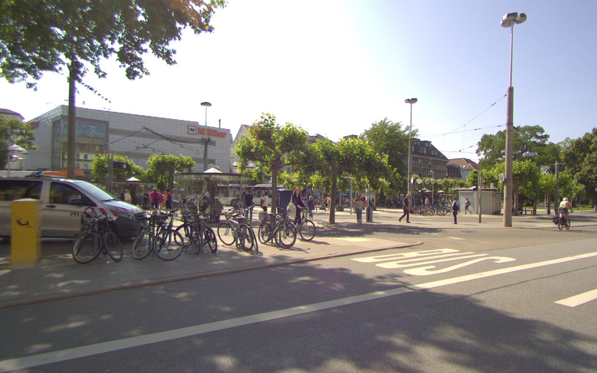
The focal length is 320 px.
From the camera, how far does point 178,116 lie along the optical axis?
7242 cm

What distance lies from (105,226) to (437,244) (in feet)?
31.4

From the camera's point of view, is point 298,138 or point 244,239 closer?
point 244,239

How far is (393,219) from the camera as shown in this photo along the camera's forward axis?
70.7ft

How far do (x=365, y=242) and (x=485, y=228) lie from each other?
974cm

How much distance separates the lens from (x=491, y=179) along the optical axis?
39.9 metres

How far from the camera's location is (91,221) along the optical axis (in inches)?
288

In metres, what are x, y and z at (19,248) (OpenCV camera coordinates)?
(-5.43, 1.16, 6.30)

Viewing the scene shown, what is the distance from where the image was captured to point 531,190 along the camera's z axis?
117ft

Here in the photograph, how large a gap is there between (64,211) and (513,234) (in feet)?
54.2

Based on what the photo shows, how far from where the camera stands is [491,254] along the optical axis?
8.86 m

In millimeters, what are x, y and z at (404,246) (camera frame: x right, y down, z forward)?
(3352, 1807, 10215)

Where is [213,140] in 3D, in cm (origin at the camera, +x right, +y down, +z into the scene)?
(-1779, -920, 6801)

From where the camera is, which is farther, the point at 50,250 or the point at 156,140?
the point at 156,140

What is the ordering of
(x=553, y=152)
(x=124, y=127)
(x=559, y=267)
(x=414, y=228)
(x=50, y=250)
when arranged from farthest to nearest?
(x=553, y=152) → (x=124, y=127) → (x=414, y=228) → (x=50, y=250) → (x=559, y=267)

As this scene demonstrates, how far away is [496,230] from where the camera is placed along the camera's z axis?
15740mm

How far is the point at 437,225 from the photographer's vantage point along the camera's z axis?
1800 cm

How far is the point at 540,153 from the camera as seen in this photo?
253 ft

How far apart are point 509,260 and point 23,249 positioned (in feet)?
35.2

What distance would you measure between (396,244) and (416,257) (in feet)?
7.52

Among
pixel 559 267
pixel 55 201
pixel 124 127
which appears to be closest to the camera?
pixel 559 267

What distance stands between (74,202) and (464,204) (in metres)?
36.7

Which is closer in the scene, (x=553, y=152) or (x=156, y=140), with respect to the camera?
(x=156, y=140)
